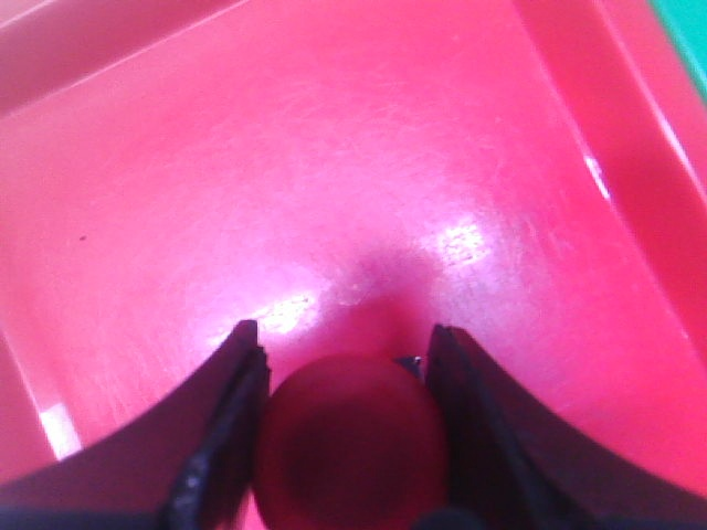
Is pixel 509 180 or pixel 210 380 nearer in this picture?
pixel 210 380

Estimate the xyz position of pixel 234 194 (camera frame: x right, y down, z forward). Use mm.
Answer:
(-43, -16, 193)

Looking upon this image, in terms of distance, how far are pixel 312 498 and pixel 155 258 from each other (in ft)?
0.394

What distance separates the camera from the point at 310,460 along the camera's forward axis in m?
0.100

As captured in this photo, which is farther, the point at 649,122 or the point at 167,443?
the point at 649,122

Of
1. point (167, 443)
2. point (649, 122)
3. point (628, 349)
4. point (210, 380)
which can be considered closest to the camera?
point (167, 443)

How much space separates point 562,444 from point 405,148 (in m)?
0.129

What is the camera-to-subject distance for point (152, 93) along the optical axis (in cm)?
19.7

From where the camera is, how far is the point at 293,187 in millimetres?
191

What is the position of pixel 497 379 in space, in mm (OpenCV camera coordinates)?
(25, 24, 96)

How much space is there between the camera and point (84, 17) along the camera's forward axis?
17.8cm

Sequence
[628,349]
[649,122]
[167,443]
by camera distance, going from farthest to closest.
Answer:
[628,349] → [649,122] → [167,443]

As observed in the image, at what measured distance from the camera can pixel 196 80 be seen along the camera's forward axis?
19.7 cm

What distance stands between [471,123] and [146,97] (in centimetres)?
11.7

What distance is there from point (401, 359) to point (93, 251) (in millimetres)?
116

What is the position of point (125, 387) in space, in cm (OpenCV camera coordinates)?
(-8.0, 5.1, 19.0)

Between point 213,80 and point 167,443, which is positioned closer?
point 167,443

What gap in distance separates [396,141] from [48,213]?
0.420 feet

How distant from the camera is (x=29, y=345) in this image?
7.64 inches

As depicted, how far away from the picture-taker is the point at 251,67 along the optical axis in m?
0.196

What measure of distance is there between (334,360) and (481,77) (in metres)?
0.123

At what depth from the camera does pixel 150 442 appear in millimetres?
73

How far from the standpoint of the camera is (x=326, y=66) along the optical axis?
19.4 centimetres
